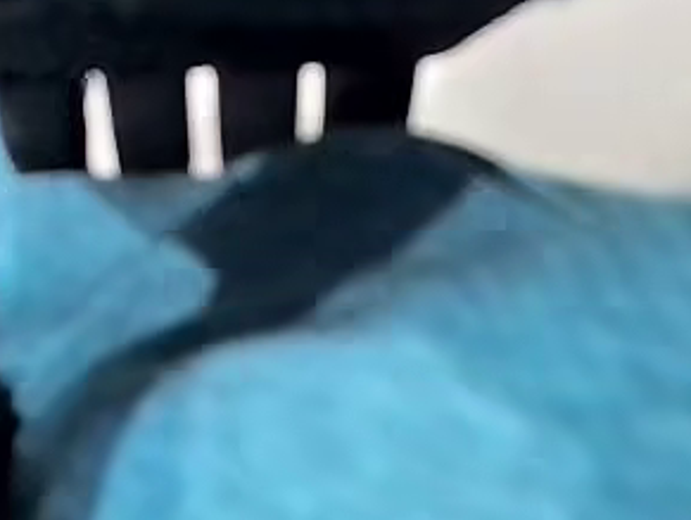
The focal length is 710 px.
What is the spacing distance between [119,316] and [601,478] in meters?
0.063

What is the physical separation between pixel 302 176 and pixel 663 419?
54 millimetres

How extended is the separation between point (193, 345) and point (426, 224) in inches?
1.26

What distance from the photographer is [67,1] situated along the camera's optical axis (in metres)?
0.057

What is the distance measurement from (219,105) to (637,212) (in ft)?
0.206

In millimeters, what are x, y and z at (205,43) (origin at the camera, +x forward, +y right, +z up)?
(87, -18, 27)

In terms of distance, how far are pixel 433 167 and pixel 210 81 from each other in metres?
0.043

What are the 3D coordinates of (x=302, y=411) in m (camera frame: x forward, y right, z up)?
(0.081, -0.005, -0.017)

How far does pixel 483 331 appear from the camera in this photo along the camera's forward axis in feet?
0.261

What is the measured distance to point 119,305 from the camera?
3.69 inches

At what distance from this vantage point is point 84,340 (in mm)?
93

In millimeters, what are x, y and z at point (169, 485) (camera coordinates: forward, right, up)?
(95, -23, -30)

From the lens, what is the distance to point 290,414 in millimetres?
81

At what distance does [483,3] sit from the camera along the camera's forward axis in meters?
0.069

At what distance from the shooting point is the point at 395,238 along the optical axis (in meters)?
0.087

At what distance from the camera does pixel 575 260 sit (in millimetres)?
80

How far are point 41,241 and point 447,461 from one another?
0.208ft

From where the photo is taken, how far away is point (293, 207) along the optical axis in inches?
3.59
